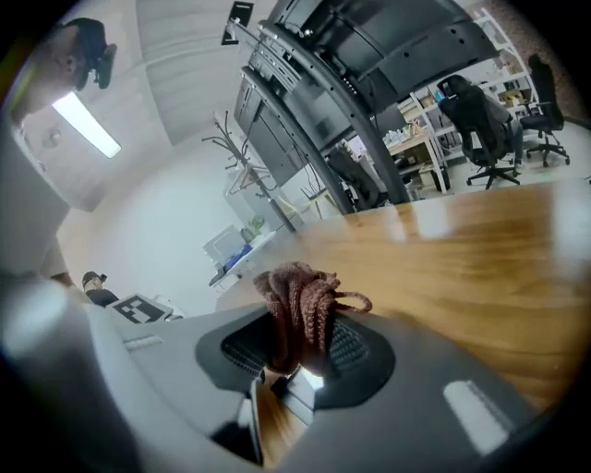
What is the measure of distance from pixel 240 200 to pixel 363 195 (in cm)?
139.5

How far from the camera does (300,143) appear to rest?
0.445 m

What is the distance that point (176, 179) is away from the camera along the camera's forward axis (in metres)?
1.746

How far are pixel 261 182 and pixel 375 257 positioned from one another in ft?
3.171

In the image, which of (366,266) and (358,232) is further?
(358,232)

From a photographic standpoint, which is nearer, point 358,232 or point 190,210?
point 358,232

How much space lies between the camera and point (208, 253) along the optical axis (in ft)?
3.401

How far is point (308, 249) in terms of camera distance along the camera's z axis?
458 millimetres

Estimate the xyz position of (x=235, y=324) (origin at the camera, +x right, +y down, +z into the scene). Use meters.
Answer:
(-0.032, 0.046, 0.063)

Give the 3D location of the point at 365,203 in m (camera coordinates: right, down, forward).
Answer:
(0.661, -0.318, 1.256)

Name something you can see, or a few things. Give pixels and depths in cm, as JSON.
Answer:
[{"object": "bunched brown cloth", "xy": [302, 306], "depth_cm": 8.6}]

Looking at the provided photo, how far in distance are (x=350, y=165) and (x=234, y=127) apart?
2057 mm

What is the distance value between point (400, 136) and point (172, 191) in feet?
11.559

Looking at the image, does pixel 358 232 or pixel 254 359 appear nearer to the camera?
pixel 254 359

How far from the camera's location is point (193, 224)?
1845 mm

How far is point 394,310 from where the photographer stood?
13.7cm

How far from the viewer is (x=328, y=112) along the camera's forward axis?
0.380 metres

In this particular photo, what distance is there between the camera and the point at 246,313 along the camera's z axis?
76 mm
